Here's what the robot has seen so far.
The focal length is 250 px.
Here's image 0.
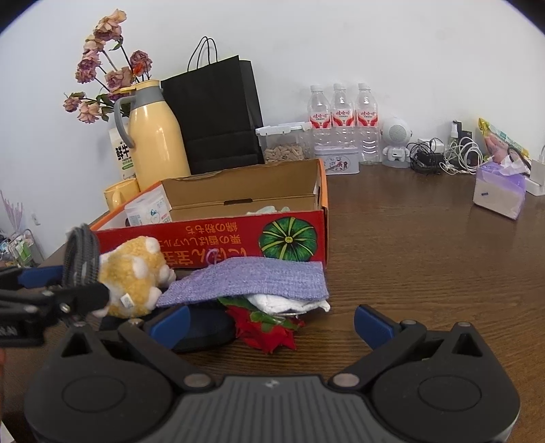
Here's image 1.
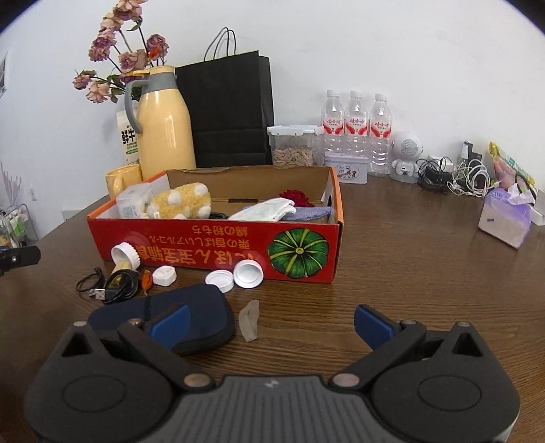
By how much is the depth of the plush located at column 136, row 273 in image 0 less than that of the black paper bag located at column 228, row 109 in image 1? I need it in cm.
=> 37.4 centimeters
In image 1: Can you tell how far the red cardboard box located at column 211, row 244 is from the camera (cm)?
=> 26.0 centimeters
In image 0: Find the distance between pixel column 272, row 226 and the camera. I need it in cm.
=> 24.7 centimeters
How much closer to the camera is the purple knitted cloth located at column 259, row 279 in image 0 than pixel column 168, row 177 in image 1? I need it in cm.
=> 28.3 centimeters
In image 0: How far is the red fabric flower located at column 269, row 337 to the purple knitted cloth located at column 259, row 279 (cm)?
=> 4.4 centimeters
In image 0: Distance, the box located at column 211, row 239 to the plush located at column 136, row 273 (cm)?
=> 9.6 centimeters
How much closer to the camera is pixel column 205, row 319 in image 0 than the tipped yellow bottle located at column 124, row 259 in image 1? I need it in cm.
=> 8.7 centimeters
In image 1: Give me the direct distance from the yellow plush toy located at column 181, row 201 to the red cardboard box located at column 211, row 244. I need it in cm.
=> 10.0 centimeters
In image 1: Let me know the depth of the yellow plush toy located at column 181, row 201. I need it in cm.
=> 31.8 centimeters
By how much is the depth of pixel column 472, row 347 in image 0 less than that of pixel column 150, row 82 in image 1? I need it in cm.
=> 37.6 centimeters
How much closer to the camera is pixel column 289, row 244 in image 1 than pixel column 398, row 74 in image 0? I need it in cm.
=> 27.2 centimeters
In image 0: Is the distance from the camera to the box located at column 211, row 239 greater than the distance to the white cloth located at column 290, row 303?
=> yep
